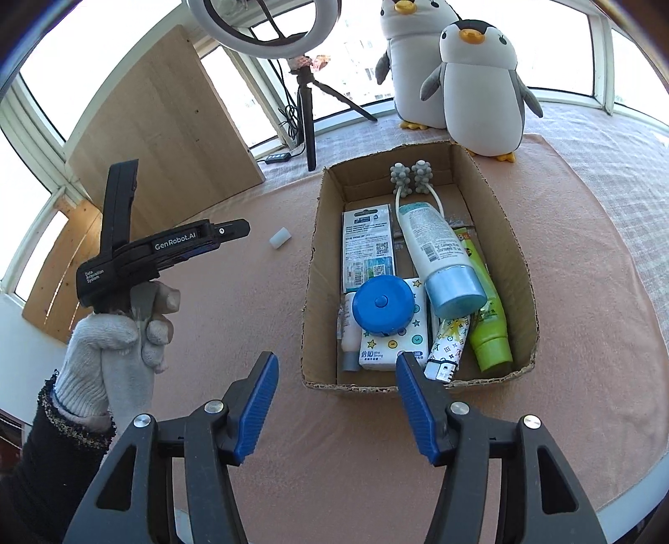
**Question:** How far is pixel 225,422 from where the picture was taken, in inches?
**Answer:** 2.8

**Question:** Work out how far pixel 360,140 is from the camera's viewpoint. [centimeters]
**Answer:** 43.5

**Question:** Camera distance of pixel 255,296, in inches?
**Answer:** 12.6

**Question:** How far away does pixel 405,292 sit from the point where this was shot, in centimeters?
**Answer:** 19.3

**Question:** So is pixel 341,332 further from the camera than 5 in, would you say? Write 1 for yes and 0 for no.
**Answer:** 1

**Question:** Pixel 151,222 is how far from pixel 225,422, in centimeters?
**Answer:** 71.4

